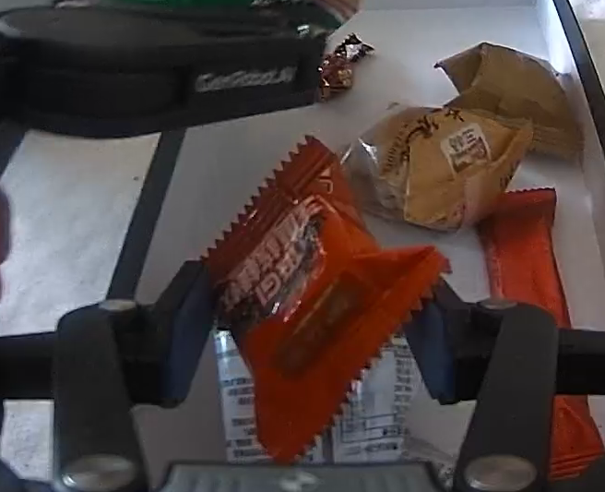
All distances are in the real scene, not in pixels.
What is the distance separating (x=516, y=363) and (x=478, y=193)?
0.156 metres

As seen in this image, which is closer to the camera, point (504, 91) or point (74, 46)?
point (74, 46)

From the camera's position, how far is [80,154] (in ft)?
1.063

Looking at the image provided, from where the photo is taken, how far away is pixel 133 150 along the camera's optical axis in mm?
321

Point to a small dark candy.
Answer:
(342, 67)

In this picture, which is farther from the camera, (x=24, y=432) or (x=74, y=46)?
(x=24, y=432)

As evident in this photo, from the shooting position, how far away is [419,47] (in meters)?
0.338

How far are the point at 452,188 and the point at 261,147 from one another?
4.30 inches

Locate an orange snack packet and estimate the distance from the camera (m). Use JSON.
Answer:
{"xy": [317, 307], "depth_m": 0.117}

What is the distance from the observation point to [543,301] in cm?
22.4

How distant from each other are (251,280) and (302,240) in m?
0.013

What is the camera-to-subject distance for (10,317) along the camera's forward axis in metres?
0.266

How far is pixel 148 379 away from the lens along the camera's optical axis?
9.7 centimetres

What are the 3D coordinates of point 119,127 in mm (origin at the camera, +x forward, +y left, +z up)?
(144, 40, 25)

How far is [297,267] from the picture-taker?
0.411 feet

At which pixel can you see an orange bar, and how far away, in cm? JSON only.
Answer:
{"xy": [529, 270], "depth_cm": 23.3}

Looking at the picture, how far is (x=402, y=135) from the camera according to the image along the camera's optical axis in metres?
0.242

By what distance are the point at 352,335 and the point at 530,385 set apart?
43 millimetres

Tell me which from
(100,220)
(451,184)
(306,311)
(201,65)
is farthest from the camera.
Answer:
(100,220)

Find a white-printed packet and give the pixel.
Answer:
(373,417)

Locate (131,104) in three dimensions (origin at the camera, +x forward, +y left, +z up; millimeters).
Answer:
(142, 37, 30)
